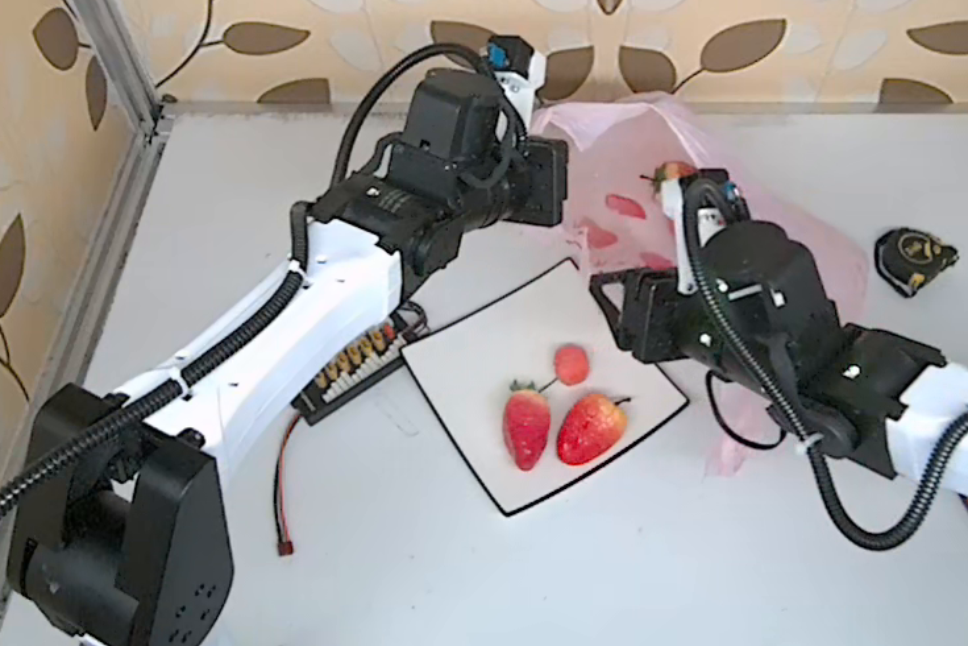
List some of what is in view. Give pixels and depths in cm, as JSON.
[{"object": "black connector board with wires", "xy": [377, 356], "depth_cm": 99.7}, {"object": "black tape measure", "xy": [908, 257], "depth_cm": 104.5}]
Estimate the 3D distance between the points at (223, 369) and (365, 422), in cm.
48.4
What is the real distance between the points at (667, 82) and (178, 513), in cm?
92.1
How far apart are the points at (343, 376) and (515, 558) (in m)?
0.252
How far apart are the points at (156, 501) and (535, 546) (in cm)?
50.8
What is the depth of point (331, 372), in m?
0.980
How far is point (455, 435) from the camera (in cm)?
93.5
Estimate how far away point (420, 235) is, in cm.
61.1
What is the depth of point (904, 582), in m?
0.861
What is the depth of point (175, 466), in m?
0.448
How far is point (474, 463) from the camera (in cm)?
91.9
